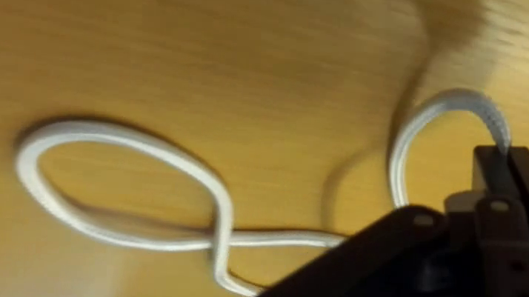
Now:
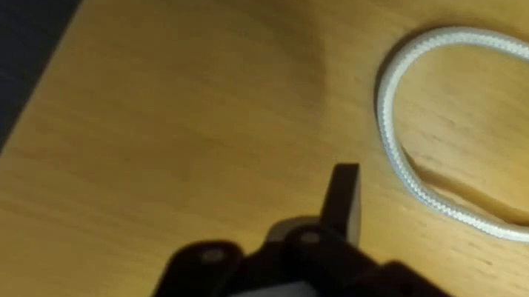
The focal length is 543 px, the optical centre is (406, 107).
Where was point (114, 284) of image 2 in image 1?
out of view
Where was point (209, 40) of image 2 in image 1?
out of view
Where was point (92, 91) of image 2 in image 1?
out of view
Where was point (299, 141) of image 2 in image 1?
out of view
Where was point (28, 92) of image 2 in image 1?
out of view
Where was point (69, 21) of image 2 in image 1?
out of view
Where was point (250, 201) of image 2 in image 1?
out of view
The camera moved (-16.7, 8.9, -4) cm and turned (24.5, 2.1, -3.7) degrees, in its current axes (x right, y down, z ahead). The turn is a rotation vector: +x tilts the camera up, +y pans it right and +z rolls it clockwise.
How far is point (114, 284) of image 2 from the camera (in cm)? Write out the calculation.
Match in image 1: out of view, so can't triangulate
Depth ~ 22.0 cm
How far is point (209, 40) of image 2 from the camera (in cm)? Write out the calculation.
Match in image 1: out of view, so can't triangulate
Depth ~ 18.2 cm
